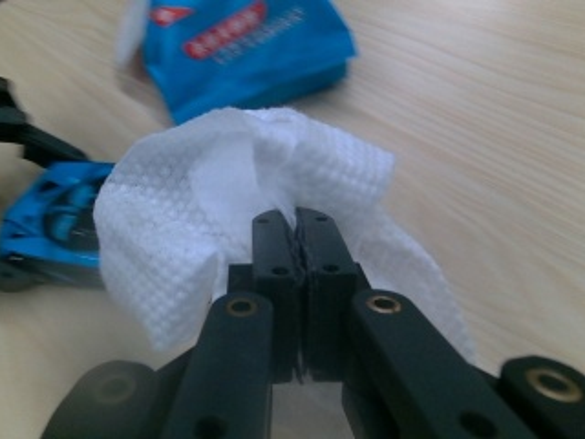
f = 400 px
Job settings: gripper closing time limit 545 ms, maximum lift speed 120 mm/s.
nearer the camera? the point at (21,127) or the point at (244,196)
The point at (244,196), by the look of it.

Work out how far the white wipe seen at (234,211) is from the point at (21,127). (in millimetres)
It comes to 174 millimetres.

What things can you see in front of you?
White cloth, blue packet, blue-and-black object, wooden-looking surface

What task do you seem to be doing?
Gripping or picking up something soft

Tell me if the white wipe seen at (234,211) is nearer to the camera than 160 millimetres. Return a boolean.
True

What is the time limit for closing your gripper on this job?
The gripper closing time limit is 545 ms.

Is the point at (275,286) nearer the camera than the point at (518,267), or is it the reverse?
Closer: the point at (275,286)

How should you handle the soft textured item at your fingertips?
Pinch a fold of it firmly and lift slowly so it doesn't slip or tear.

